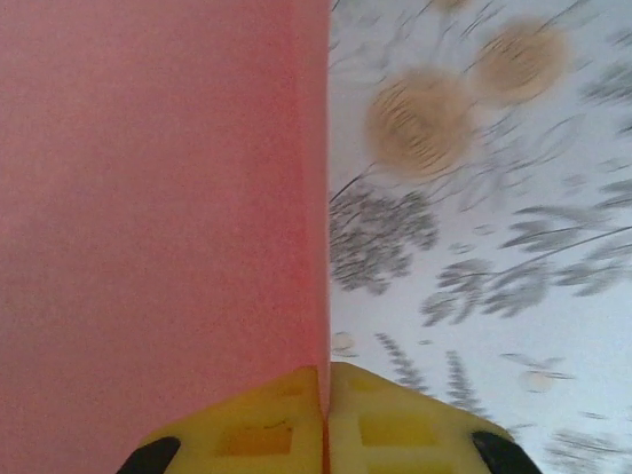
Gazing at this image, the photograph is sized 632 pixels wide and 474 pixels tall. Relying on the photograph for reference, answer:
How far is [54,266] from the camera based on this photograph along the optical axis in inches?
6.32

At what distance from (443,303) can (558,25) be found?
0.355 feet

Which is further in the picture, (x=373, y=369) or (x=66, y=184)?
(x=373, y=369)

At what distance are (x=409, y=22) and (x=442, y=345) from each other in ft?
0.413

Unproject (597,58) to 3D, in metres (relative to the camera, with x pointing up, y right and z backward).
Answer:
(0.061, 0.097, -0.150)

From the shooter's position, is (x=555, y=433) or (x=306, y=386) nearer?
(x=306, y=386)

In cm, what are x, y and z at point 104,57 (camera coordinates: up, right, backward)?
(6.3, -7.5, -15.5)

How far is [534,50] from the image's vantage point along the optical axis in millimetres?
156

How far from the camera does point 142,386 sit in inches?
6.32

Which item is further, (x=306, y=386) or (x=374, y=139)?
(x=374, y=139)

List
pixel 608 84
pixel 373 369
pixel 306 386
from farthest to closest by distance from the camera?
pixel 373 369 > pixel 608 84 > pixel 306 386

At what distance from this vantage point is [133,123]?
6.17 inches

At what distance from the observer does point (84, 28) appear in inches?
6.06

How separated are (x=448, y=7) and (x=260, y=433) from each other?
0.161 m

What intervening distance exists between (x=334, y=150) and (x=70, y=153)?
9.9cm

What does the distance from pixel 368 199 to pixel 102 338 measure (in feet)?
0.367

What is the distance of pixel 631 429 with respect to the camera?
6.08 inches

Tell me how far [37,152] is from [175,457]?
5.52 inches

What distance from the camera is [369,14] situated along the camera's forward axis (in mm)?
174

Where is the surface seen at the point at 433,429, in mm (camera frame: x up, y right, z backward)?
(-28, 17, -66)

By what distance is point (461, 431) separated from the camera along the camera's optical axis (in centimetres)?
6.4

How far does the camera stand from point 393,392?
0.253 feet

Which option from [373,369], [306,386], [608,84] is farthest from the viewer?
[373,369]
